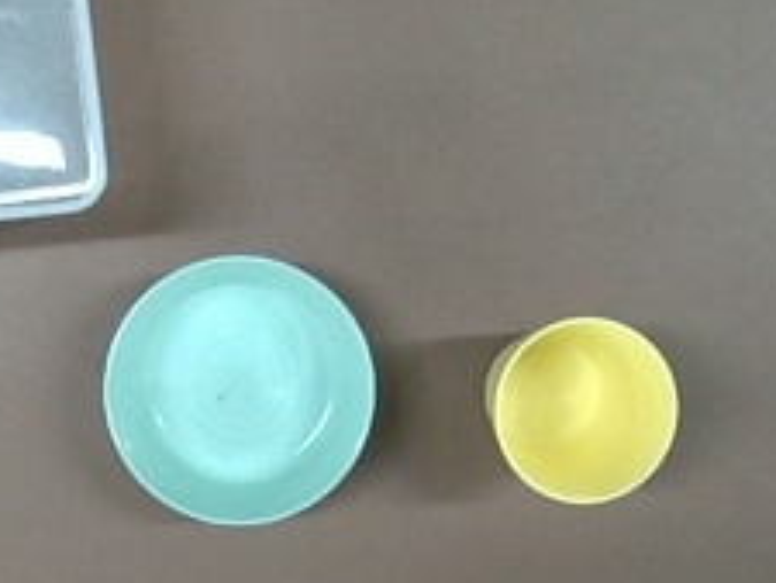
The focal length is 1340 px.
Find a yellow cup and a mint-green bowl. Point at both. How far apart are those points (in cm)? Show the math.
Yellow cup: at (584, 408), depth ≈ 58.9 cm
Mint-green bowl: at (236, 388), depth ≈ 63.3 cm
Offset in the image plane ≈ 15.4 cm
Depth offset = 63.3 − 58.9 = 4.4 cm
Straight-line distance = √(offset in the image plane² + depth offset²) = √(15.4² + 4.4²) = 16.0 cm
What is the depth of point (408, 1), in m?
0.609
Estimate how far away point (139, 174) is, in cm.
62.2
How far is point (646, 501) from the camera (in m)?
0.641
